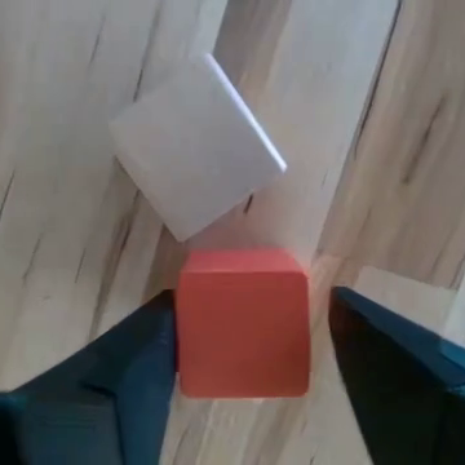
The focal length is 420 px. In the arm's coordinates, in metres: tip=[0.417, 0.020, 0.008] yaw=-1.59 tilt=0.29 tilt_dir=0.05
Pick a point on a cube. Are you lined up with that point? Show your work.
Cube: at (242, 302)
Where the gripper would land: (260, 304)
Error right in the picture ≈ -0.005 m
Error up in the picture ≈ 0.005 m
Picture right, in the arm's axes = (cos(yaw), sin(yaw)) = (cos(-1.59), sin(-1.59)) = (-0.019, -1.000)
Picture up, in the arm's axes = (-sin(yaw), cos(yaw)) = (1.000, -0.019)
Move = error right * picture right + error up * picture up = -0.005 * (-0.019, -1.000) + 0.005 * (1.000, -0.019) = (0.005, 0.005) m
Target = tip + move = (0.417, 0.020) + (0.005, 0.005) = (0.422, 0.025) m
Length of the move = sqrt(0.005^2 + 0.005^2) = 0.007 m
Lined up (within 0.02 m)? 0.007 < 0.02, so yes
